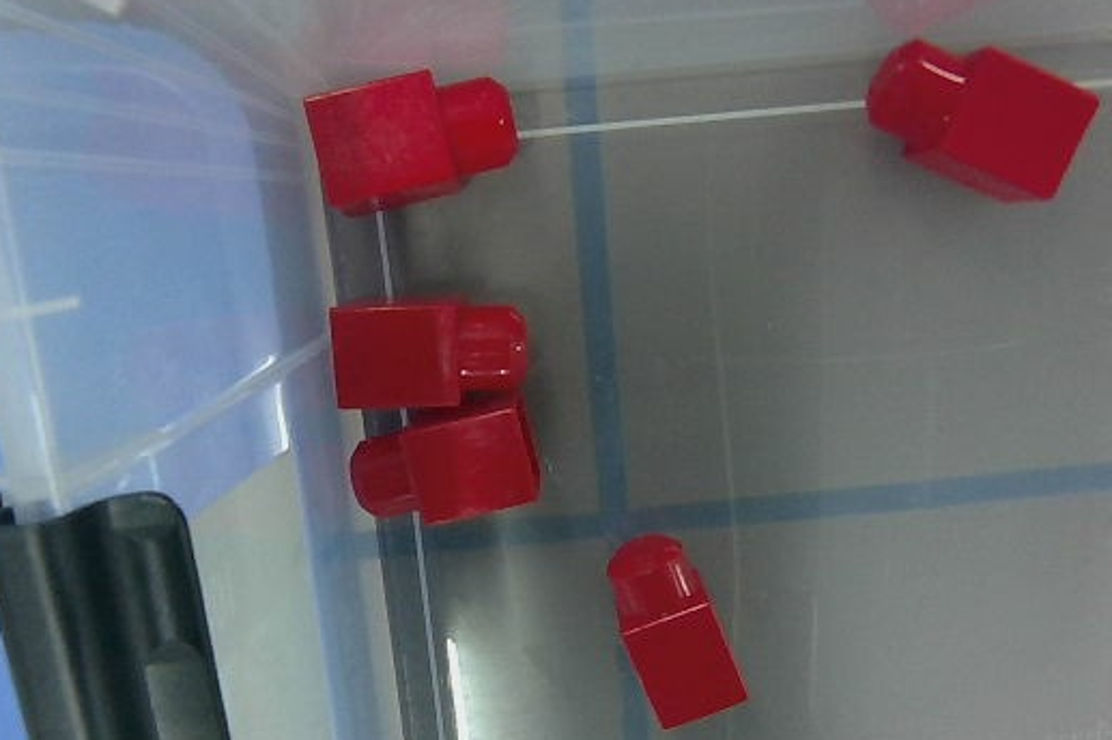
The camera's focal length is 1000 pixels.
> Determine whether the red block located at column 672, row 633 is narrower than 60 mm. Yes or no?
yes
> Before I go further, how long is the red block located at column 672, row 633?
61 mm
> What distance separates the red block located at column 672, row 633 from the camera?
318 mm
